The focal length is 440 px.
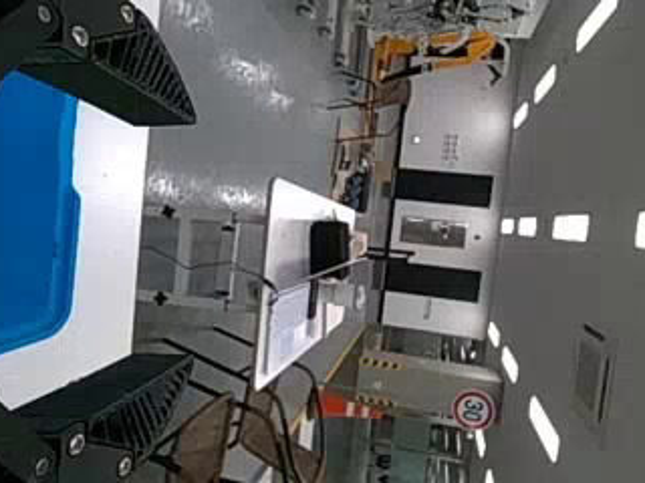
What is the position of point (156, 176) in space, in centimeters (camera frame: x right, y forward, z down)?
(-69.1, 186.7, -27.4)

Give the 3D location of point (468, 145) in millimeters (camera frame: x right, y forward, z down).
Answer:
(2908, 8477, -1905)

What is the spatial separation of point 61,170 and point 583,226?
16.883 feet

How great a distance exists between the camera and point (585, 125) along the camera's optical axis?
15.782 ft

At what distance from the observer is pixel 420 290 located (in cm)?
875.3

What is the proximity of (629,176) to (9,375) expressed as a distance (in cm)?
436.5

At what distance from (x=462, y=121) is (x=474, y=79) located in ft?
2.85

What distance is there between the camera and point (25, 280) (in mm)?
367

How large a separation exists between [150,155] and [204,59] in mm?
620

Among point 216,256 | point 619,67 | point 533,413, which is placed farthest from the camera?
point 533,413

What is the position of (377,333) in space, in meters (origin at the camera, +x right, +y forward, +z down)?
(1.161, 9.004, 1.904)

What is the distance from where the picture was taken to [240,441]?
1934 millimetres

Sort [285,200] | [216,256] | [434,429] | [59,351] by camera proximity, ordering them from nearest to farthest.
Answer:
1. [59,351]
2. [285,200]
3. [216,256]
4. [434,429]

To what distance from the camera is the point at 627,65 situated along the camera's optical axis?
3862 mm

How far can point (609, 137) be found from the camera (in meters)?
4.09

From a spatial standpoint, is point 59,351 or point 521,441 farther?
point 521,441

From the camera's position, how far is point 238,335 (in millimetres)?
2778

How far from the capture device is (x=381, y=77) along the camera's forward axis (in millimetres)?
6271

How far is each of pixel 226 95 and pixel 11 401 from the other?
84.27 inches

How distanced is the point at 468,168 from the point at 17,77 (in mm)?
8808

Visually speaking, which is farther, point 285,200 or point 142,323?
point 142,323

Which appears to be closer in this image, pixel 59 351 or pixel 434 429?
pixel 59 351

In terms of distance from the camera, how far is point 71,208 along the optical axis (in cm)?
37.2
